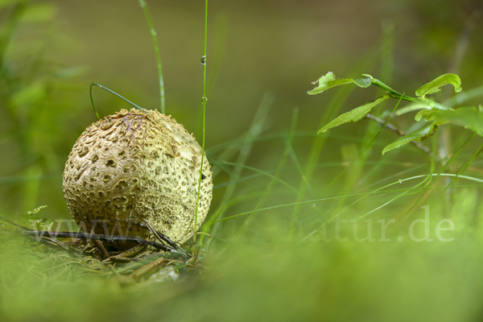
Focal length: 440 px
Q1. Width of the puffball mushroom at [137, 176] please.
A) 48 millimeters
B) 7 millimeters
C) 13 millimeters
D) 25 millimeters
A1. A

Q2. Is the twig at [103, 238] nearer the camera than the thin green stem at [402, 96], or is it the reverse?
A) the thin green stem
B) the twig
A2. A

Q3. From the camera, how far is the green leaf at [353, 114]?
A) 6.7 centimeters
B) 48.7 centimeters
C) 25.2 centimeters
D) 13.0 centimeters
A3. D

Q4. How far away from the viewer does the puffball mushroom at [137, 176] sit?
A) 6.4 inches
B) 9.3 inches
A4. A

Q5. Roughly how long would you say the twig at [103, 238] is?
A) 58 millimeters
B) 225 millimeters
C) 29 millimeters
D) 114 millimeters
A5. A

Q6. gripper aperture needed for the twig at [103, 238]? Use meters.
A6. 0.002 meters.

